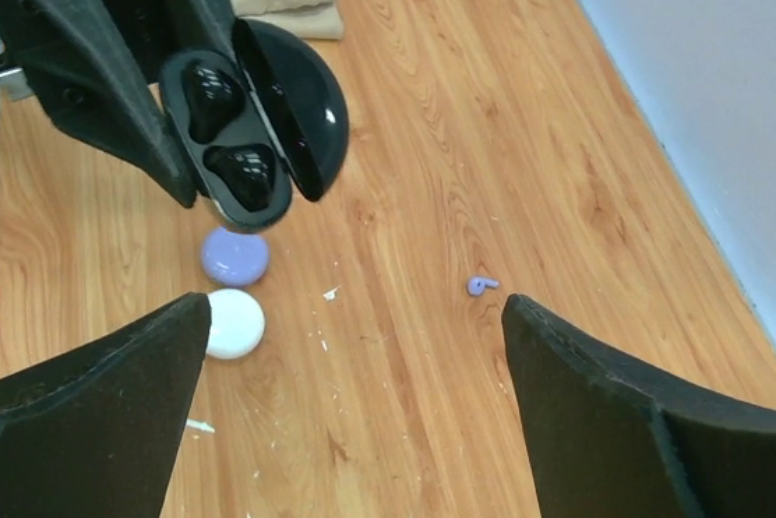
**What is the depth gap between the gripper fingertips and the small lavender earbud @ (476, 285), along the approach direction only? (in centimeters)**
19.4 centimeters

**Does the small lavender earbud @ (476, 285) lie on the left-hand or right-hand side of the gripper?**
right

